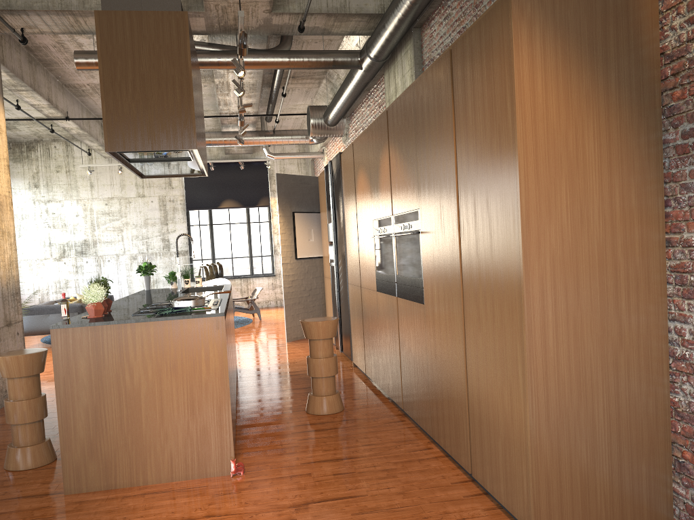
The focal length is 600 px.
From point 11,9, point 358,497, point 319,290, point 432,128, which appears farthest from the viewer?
point 319,290

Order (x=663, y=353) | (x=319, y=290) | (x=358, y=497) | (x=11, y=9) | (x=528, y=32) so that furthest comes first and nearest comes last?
(x=319, y=290), (x=11, y=9), (x=358, y=497), (x=663, y=353), (x=528, y=32)

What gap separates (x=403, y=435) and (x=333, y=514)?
163 cm

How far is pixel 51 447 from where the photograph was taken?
5.21m

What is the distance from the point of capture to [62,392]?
14.4ft

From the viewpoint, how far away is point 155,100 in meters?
4.48

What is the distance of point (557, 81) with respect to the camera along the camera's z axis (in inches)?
126

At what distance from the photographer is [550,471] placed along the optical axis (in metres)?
3.29

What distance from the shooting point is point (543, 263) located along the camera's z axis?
3226 millimetres

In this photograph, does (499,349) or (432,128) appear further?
(432,128)

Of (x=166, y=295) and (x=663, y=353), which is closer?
(x=663, y=353)

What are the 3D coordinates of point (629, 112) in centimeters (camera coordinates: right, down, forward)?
(154, -91, 328)

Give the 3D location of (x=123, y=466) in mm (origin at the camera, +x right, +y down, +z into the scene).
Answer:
(-1670, 1398, 4492)

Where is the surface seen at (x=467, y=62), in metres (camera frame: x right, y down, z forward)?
(0.75, -1.35, 3.75)

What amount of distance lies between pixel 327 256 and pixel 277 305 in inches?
332

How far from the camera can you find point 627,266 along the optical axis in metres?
3.32

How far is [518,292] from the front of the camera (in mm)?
3270

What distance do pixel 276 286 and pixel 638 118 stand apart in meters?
15.6

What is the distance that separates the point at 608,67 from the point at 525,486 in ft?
7.68

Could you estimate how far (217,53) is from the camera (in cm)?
813

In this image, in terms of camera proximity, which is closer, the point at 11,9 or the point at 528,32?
the point at 528,32

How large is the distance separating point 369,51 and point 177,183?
1109 cm

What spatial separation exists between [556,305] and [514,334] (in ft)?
0.93
